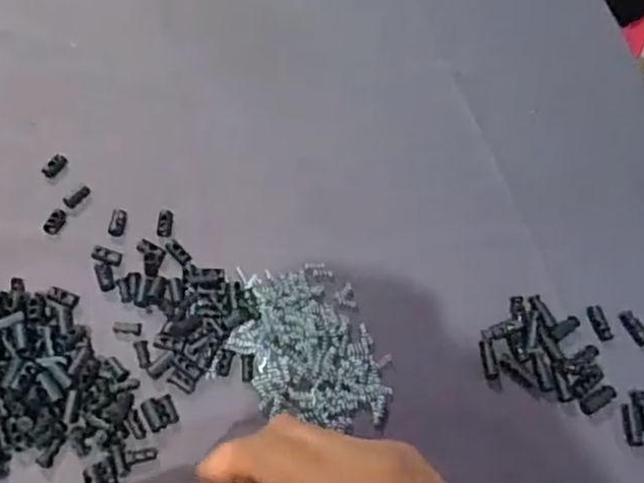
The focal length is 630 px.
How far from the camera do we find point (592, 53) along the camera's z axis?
621 mm

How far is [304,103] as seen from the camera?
52.8cm

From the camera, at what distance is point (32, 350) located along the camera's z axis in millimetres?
365

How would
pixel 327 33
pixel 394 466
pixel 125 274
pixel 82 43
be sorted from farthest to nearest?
pixel 327 33 > pixel 82 43 > pixel 125 274 > pixel 394 466

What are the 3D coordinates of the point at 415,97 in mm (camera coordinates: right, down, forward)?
(83, -128, 566)

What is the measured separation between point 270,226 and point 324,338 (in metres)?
0.10

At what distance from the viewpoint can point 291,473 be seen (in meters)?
0.25

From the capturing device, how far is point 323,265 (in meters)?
0.44

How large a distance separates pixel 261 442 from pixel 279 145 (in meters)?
0.28

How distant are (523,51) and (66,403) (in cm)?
50.5

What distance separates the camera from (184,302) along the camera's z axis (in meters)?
0.40

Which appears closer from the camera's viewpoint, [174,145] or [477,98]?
[174,145]

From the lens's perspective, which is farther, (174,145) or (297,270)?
(174,145)

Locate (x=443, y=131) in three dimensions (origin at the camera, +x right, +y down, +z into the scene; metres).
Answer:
(0.104, -0.095, 0.551)

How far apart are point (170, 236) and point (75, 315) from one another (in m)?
0.08

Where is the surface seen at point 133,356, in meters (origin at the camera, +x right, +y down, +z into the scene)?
(-0.114, 0.070, 0.379)

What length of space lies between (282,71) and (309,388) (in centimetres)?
28.7

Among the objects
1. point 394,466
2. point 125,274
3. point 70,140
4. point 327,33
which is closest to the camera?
point 394,466

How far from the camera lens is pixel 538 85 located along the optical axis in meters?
0.60

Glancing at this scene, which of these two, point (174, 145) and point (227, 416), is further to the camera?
point (174, 145)

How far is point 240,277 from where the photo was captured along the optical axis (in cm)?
42.2

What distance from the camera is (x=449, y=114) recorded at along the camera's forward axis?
56.7 cm

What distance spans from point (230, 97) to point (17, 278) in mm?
224
